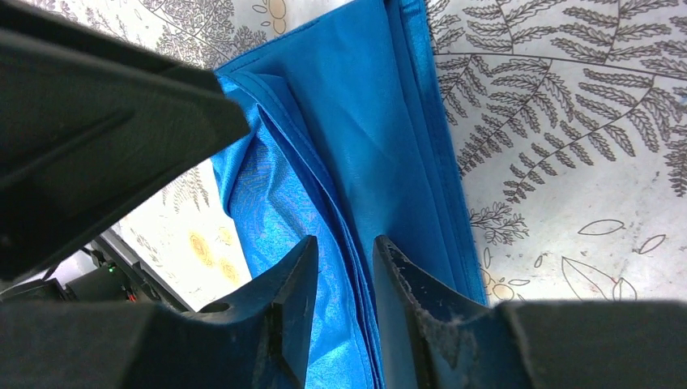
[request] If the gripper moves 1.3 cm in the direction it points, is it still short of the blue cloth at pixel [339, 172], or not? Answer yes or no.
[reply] yes
